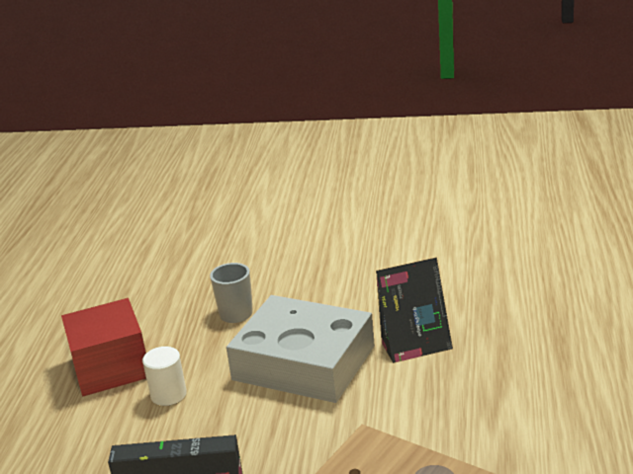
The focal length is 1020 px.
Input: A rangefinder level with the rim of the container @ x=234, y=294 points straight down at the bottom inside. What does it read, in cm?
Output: 3.4
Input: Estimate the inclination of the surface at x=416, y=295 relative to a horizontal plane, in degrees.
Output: 67
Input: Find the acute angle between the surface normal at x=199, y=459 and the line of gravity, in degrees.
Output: 89
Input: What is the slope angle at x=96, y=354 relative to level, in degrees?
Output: 90
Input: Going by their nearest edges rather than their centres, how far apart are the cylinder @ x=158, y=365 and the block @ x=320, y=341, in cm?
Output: 3.2
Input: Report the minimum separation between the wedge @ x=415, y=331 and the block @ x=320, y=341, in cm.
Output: 0.6
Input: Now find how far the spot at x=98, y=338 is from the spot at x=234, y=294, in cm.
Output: 11.1
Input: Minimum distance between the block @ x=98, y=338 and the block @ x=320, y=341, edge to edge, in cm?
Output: 6.0
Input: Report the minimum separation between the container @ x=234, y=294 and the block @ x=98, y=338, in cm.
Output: 6.3
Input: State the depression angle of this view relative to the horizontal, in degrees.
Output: 29
